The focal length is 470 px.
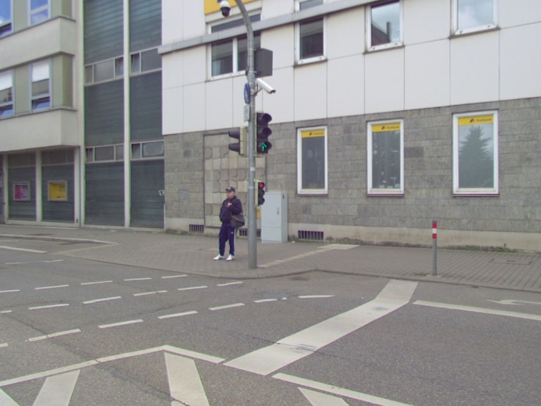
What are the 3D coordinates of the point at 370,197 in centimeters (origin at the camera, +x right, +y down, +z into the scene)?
(267, -15, 1246)

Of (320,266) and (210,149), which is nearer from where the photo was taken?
(320,266)

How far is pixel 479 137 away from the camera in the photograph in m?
10.9

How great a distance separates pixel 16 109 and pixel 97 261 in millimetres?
15875

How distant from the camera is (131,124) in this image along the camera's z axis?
20065 mm

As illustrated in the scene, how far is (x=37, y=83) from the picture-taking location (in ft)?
79.2

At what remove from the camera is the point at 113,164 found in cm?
2076

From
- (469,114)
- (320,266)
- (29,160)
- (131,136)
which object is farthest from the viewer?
(29,160)

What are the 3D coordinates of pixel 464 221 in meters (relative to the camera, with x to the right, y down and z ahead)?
(4.62, 0.42, 11.03)

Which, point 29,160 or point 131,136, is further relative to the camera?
point 29,160

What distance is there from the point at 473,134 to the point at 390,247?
345cm

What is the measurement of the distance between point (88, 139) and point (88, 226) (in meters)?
3.81

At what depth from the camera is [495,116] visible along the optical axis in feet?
34.7

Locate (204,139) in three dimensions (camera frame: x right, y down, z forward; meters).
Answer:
(-2.19, -2.08, 16.13)

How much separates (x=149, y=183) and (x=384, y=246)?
10.9 m

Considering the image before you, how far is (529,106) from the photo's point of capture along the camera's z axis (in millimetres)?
10075

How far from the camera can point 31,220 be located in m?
25.1

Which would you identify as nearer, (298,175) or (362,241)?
(362,241)

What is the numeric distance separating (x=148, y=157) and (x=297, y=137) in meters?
7.98

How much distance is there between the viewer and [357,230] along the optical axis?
12773 millimetres

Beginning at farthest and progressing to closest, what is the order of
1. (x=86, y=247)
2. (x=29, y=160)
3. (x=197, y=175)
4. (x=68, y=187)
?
(x=29, y=160) > (x=68, y=187) > (x=197, y=175) > (x=86, y=247)

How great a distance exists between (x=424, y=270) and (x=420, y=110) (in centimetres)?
441

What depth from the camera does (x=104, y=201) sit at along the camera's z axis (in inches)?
839
